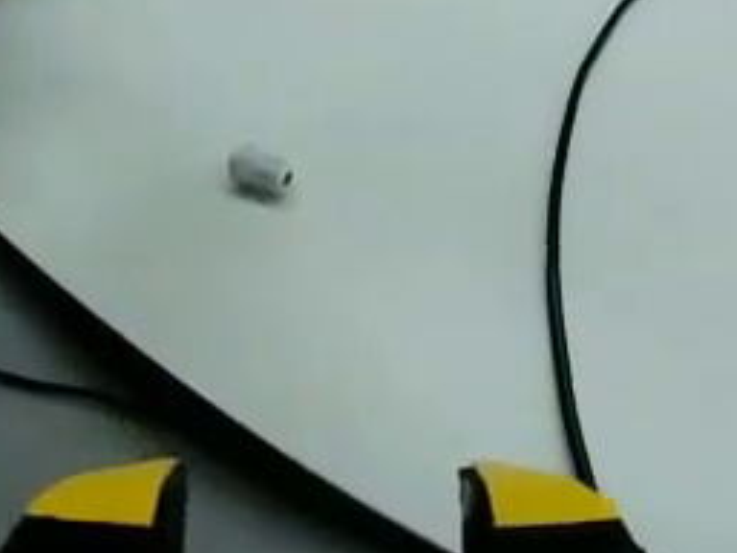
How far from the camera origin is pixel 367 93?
340mm

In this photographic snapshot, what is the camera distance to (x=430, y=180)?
301mm

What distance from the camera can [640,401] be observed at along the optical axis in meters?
0.229

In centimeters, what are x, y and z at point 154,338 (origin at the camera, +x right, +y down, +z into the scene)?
(-10.0, 3.1, 27.2)

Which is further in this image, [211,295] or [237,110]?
[237,110]

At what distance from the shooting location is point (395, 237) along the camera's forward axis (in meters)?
0.286

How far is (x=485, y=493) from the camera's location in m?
0.102

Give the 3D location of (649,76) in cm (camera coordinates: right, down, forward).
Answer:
(17.0, -11.5, 32.3)

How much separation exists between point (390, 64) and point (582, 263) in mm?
172

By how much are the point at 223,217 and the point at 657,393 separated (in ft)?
0.732

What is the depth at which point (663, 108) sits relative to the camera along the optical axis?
30.8 centimetres

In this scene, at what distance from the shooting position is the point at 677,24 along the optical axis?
345mm

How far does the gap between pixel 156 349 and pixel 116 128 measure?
0.544 ft

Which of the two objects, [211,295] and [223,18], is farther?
[223,18]

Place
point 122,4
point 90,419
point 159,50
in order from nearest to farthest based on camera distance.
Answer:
point 90,419 → point 159,50 → point 122,4

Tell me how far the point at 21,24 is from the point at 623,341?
536mm

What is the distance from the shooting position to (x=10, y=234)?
31.8 cm

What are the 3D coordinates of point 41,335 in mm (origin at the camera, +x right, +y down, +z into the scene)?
(-166, 34, 280)

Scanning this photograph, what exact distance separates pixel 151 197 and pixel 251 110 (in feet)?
0.261

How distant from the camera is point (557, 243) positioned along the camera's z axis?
10.55 inches

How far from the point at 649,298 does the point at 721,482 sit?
8.9cm

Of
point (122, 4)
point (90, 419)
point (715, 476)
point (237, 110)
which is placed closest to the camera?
point (715, 476)

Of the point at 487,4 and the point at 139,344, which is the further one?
the point at 487,4
